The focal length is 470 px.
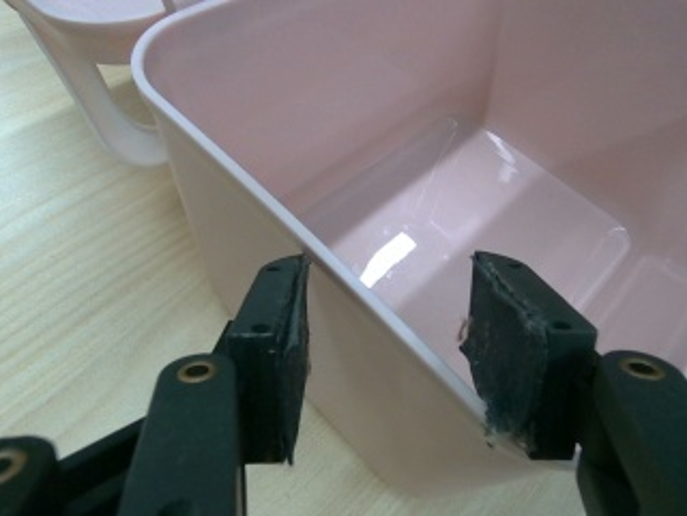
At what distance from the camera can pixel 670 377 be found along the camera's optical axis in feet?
0.202

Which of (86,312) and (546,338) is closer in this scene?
(546,338)

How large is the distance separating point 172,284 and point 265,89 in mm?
108

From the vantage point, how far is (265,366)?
2.71 inches

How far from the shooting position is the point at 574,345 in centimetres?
6.6

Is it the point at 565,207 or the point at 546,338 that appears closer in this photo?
the point at 546,338

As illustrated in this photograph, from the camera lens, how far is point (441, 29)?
233 mm

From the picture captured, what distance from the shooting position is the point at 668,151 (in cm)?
22.4

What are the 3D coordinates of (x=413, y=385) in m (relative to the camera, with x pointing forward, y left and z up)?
(0.090, -0.014, -0.025)

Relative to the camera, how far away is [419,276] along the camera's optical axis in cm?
24.0

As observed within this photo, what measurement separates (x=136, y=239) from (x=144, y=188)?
3.5 cm

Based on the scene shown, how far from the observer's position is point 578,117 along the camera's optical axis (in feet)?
0.822

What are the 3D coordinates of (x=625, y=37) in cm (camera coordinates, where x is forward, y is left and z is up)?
(21.3, -13.2, 10.3)

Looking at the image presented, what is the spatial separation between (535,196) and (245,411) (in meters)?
0.248

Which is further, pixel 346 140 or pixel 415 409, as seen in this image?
pixel 346 140

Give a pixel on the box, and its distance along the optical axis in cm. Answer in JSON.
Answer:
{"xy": [561, 130], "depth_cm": 26.3}

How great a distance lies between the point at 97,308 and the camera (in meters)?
0.218
